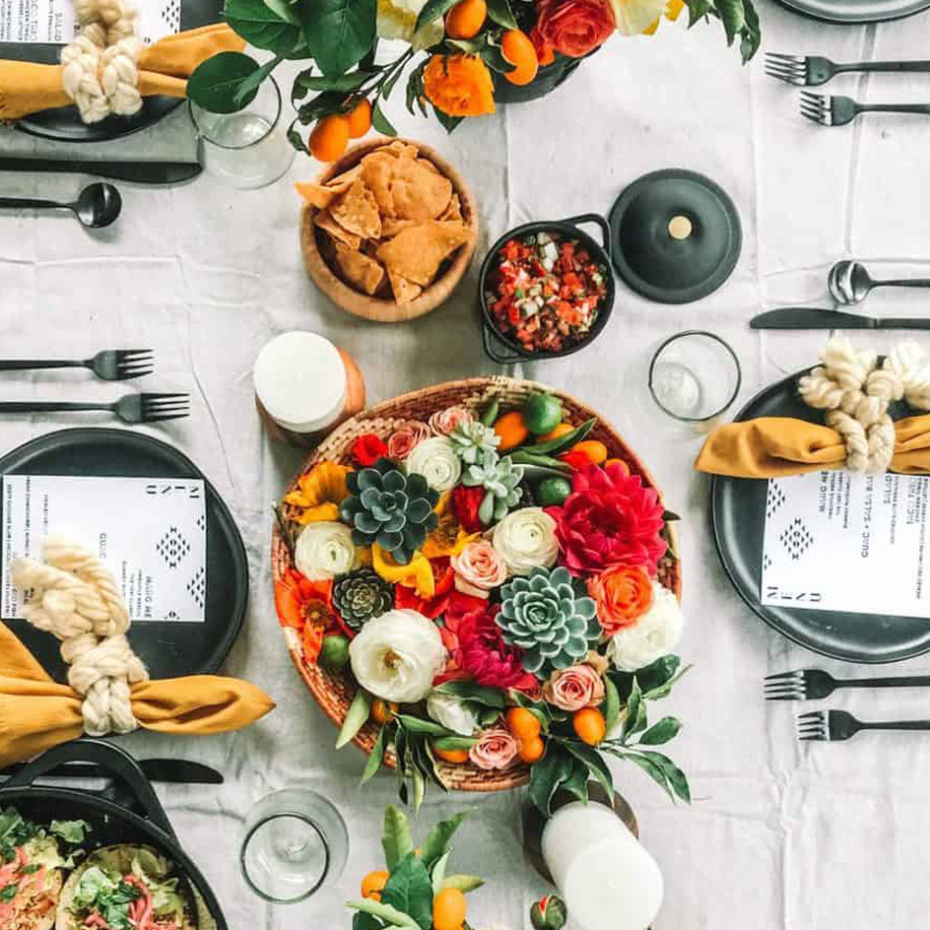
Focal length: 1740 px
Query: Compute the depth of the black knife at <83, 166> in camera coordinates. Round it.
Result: Depth: 5 feet.
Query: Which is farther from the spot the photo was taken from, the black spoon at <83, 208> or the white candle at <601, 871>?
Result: The black spoon is further.
